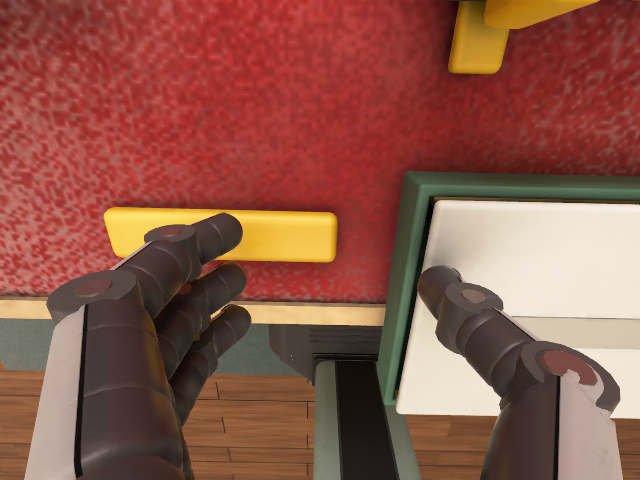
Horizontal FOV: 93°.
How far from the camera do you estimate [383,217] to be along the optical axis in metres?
0.175

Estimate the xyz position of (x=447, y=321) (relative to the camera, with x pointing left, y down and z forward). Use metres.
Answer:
(-0.046, 0.029, 0.109)

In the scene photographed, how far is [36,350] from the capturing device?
1247 millimetres

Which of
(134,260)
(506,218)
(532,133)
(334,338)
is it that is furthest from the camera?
(334,338)

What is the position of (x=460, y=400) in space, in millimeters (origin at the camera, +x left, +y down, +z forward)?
(-85, 97, 183)

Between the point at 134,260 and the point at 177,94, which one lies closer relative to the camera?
the point at 134,260

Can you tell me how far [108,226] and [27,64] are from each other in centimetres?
8.2

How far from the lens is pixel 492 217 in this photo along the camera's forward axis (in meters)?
0.132

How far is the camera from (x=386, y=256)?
186 mm

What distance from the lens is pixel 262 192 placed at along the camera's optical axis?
169 millimetres

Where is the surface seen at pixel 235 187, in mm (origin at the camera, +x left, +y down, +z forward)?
(47, -29, 168)

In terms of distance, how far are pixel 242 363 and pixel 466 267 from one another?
4.268 ft

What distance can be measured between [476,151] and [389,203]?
5.2 centimetres

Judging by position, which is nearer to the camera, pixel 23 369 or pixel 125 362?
pixel 125 362

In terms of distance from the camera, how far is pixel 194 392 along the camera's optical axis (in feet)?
0.347

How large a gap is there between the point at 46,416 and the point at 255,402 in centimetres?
156.0

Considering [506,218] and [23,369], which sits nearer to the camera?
[506,218]

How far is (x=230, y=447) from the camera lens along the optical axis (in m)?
1.544

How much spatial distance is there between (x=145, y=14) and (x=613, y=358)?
0.968 ft

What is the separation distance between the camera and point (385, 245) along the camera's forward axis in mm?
183

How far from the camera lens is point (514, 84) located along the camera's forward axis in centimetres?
14.6

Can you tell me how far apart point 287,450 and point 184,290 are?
5.897 feet

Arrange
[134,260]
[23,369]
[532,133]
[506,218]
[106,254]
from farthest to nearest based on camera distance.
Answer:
1. [23,369]
2. [106,254]
3. [532,133]
4. [506,218]
5. [134,260]
